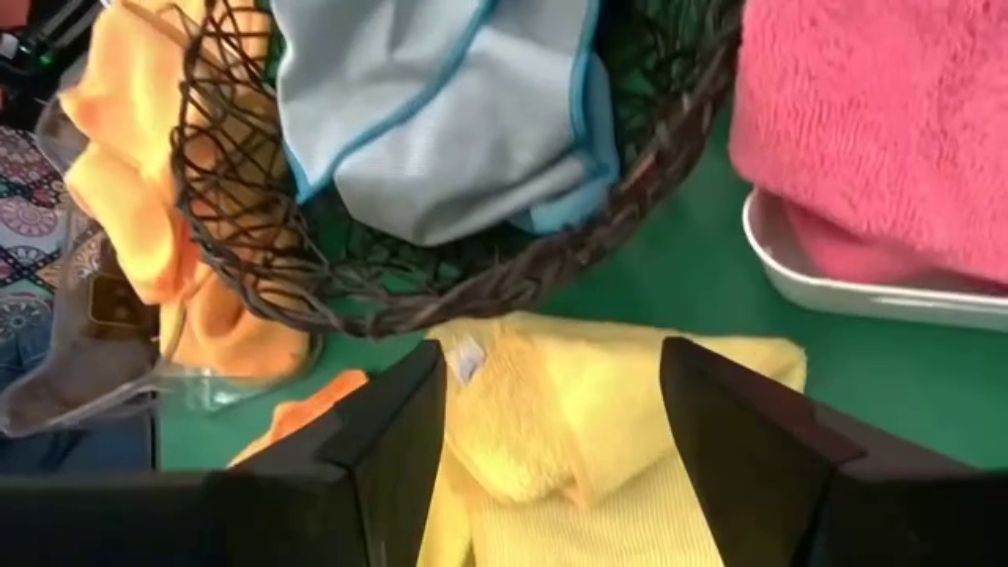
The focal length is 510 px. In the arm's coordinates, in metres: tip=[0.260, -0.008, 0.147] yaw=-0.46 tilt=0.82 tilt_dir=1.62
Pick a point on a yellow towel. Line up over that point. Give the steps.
Yellow towel: pixel (564, 490)
Spot straight below the gripper: (676, 418)
Gap right in the picture ≈ -0.049 m
Gap up in the picture ≈ -0.032 m
Picture right, in the arm's axes = (cos(yaw), sin(yaw)) = (cos(-0.46), sin(-0.46)) = (0.896, -0.444)
Picture up, in the arm's axes = (-sin(yaw), cos(yaw)) = (0.444, 0.896)
Move = gap right × picture right + gap up × picture up = -0.049 × (0.896, -0.444) + (-0.032) × (0.444, 0.896) = (-0.058, -0.007) m
New position = tip + move = (0.260, -0.008) + (-0.058, -0.007) = (0.202, -0.015) m
Length of the move = √((-0.058)² + (-0.007)²) = 0.058 m
Lined up to begin with (within 0.02 m)? 0.058 ≥ 0.02, so no
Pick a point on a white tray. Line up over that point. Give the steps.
White tray: pixel (942, 300)
Spot straight below the gripper: (676, 418)
Gap right in the picture ≈ 0.091 m
Gap up in the picture ≈ 0.026 m
Picture right, in the arm's axes = (cos(yaw), sin(yaw)) = (cos(-0.46), sin(-0.46)) = (0.896, -0.444)
Picture up, in the arm's axes = (-sin(yaw), cos(yaw)) = (0.444, 0.896)
Move = gap right × picture right + gap up × picture up = 0.091 × (0.896, -0.444) + 0.026 × (0.444, 0.896) = (0.093, -0.017) m
New position = tip + move = (0.260, -0.008) + (0.093, -0.017) = (0.353, -0.025) m
Length of the move = √(0.093² + (-0.017)²) = 0.095 m
Lined up to begin with (within 0.02 m)? 0.095 ≥ 0.02, so no
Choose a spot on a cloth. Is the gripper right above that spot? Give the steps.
Cloth: pixel (446, 156)
Spot straight below the gripper: (676, 418)
Gap right in the picture ≈ -0.081 m
Gap up in the picture ≈ 0.117 m
Picture right, in the arm's axes = (cos(yaw), sin(yaw)) = (cos(-0.46), sin(-0.46)) = (0.896, -0.444)
Picture up, in the arm's axes = (-sin(yaw), cos(yaw)) = (0.444, 0.896)
Move = gap right × picture right + gap up × picture up = -0.081 × (0.896, -0.444) + 0.117 × (0.444, 0.896) = (-0.021, 0.141) m
New position = tip + move = (0.260, -0.008) + (-0.021, 0.141) = (0.239, 0.133) m
Length of the move = √((-0.021)² + 0.141²) = 0.143 m
Lined up (within 0.02 m)? 0.143 ≥ 0.02, so no
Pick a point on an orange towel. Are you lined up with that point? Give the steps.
Orange towel: pixel (123, 101)
Spot straight below the gripper: (676, 418)
Gap right in the picture ≈ -0.285 m
Gap up in the picture ≈ 0.188 m
Picture right, in the arm's axes = (cos(yaw), sin(yaw)) = (cos(-0.46), sin(-0.46)) = (0.896, -0.444)
Picture up, in the arm's axes = (-sin(yaw), cos(yaw)) = (0.444, 0.896)
Move = gap right × picture right + gap up × picture up = -0.285 × (0.896, -0.444) + 0.188 × (0.444, 0.896) = (-0.172, 0.295) m
New position = tip + move = (0.260, -0.008) + (-0.172, 0.295) = (0.088, 0.287) m
Length of the move = √((-0.172)² + 0.295²) = 0.341 m
Lined up (within 0.02 m)? 0.341 ≥ 0.02, so no
